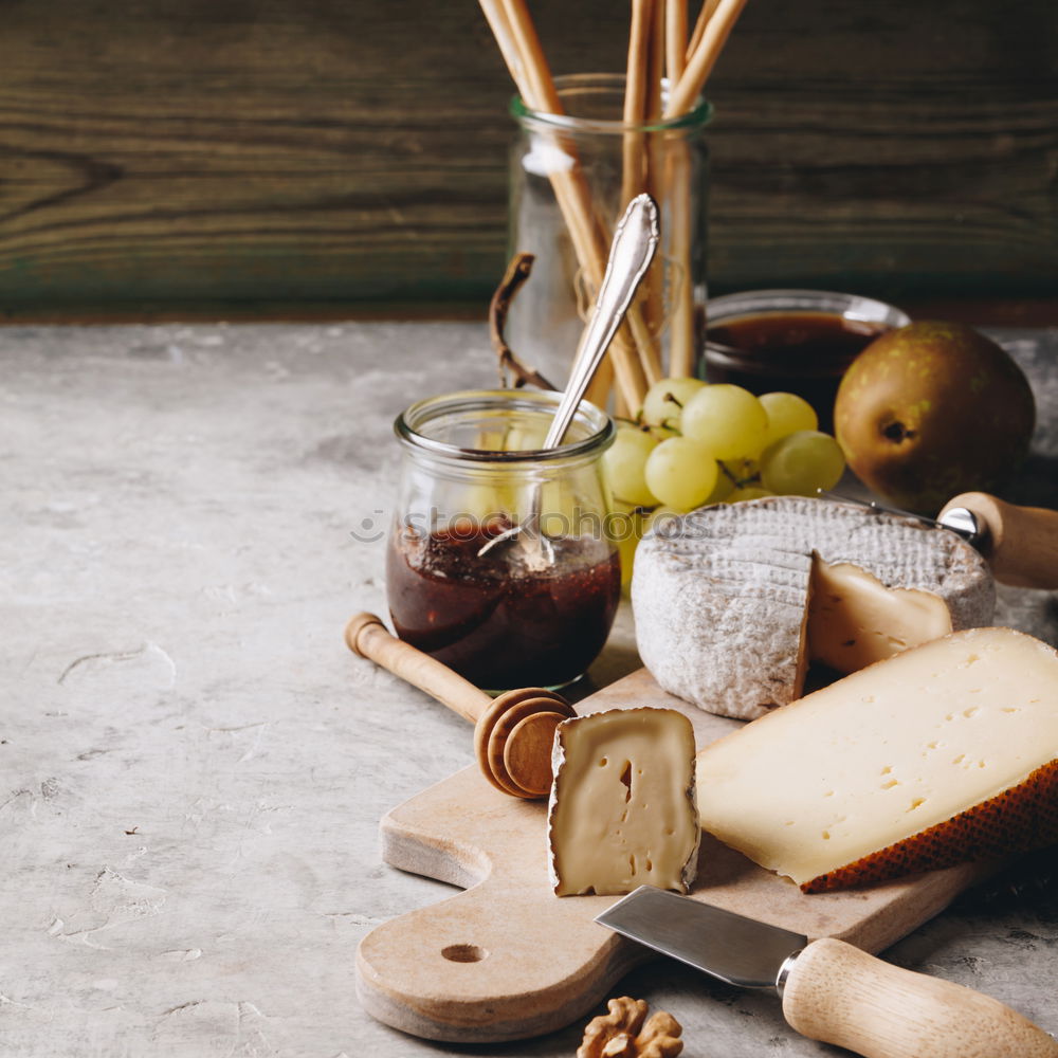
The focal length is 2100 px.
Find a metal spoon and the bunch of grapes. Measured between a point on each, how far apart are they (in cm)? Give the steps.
Metal spoon: pixel (591, 350), depth ≈ 65.3 cm
Bunch of grapes: pixel (717, 449), depth ≈ 69.5 cm
Difference in the image plane ≈ 5.2 cm
Depth difference = 69.5 - 65.3 = 4.2 cm
Straight-line distance = sqrt(difference in the image plane^2 + depth difference^2) = sqrt(5.2^2 + 4.2^2) = 6.7 cm
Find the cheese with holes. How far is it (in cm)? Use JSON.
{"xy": [794, 595], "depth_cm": 61.0}
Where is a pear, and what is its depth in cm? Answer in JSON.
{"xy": [933, 414], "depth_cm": 73.7}
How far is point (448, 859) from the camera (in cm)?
55.9
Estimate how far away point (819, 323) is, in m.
0.826
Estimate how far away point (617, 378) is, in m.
0.750
